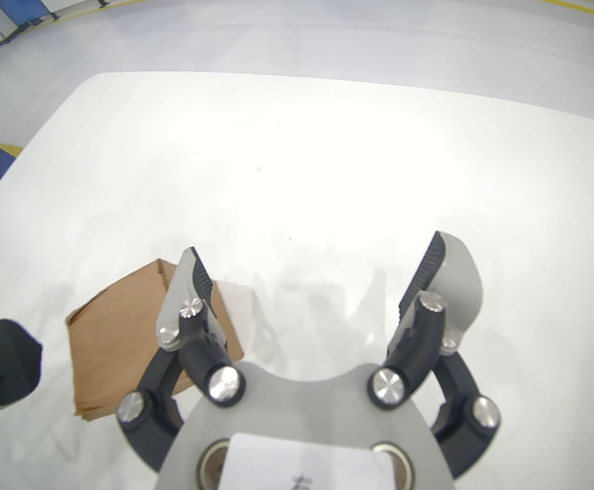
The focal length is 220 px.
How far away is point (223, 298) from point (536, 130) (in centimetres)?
41.6

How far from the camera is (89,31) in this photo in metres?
2.366

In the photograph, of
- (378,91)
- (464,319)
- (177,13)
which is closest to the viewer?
(464,319)

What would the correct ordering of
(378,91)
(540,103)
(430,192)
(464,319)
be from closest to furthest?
(464,319) < (430,192) < (378,91) < (540,103)

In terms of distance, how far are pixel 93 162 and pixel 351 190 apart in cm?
40.2

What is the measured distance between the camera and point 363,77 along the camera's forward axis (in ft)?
4.424

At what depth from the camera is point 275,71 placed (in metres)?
1.485

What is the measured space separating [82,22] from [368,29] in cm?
390.8

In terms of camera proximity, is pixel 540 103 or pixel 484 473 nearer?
pixel 484 473

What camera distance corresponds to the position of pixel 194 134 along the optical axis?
0.324 m

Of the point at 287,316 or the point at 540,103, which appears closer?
the point at 287,316

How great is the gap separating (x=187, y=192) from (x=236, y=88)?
20.2cm

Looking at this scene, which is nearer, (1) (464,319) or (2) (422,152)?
(1) (464,319)

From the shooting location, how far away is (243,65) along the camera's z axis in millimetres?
1566

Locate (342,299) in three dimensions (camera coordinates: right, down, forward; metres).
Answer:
(0.037, 0.059, 0.211)

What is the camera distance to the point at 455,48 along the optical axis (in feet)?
4.466

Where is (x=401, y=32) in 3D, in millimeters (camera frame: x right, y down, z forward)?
(675, -1426, 1491)

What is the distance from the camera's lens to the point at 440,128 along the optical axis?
275 millimetres

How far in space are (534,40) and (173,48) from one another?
2.764 metres

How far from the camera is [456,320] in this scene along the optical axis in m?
0.080

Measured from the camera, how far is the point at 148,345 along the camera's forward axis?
0.131 m

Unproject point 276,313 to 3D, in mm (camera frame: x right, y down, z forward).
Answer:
(-26, 74, 212)

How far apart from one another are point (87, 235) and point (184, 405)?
0.821ft
